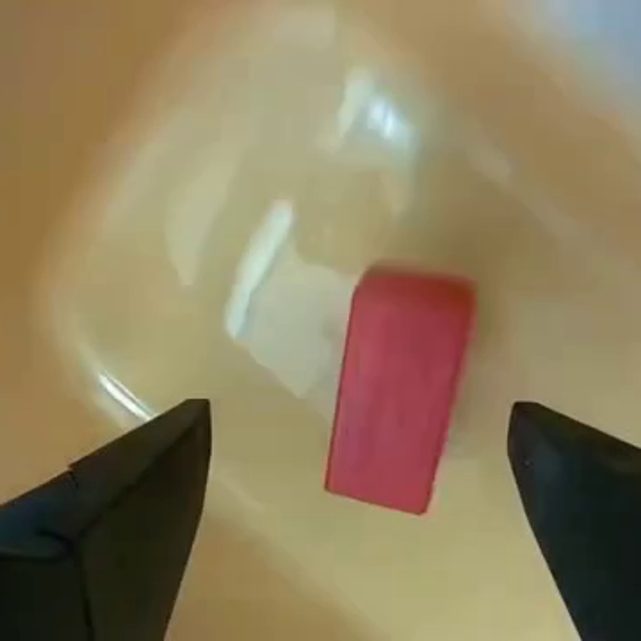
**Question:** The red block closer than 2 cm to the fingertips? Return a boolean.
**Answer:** False

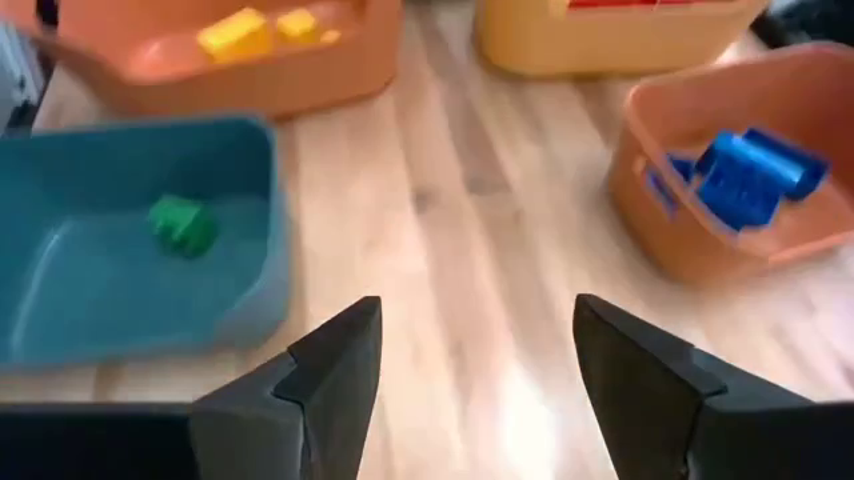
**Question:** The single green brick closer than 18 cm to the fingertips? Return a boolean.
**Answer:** False

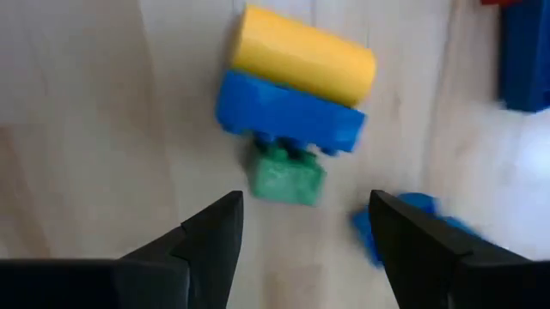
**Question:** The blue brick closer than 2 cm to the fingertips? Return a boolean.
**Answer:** False

